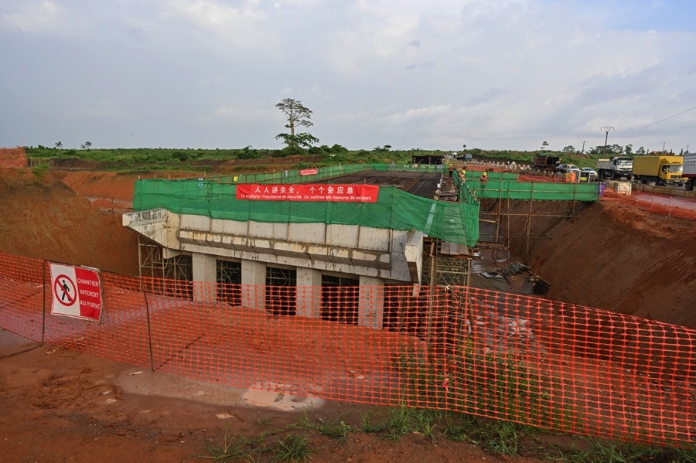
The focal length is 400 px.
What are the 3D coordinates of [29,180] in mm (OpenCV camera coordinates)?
(-15996, -2566, 20188)

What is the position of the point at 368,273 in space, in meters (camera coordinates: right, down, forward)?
(0.71, 1.44, 13.84)

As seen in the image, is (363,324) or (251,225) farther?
(251,225)

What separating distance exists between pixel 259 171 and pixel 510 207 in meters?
27.9

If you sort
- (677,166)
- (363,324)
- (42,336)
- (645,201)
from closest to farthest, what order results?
(42,336)
(363,324)
(645,201)
(677,166)

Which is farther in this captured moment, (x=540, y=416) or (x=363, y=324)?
(x=363, y=324)

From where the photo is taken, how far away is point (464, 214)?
12.0m

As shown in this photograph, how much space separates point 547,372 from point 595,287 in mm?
11310

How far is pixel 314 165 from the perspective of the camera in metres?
52.2

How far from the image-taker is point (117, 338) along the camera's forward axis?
8.72m

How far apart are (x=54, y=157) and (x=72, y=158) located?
5.26 meters

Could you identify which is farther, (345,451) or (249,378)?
(249,378)

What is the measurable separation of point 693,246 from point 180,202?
773 inches

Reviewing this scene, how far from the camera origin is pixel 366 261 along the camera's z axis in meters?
13.5

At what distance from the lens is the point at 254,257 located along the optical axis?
633 inches

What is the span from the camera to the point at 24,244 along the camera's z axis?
17.9 m

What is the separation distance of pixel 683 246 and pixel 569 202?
10.00 m

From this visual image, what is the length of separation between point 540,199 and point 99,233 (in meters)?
23.1

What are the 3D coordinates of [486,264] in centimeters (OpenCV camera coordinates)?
(796, 192, 2317)

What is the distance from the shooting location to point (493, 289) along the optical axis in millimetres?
19188

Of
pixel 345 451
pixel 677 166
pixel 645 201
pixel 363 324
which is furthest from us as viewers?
pixel 677 166

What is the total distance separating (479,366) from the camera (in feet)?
22.0

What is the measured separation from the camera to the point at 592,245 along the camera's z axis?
19.1 metres
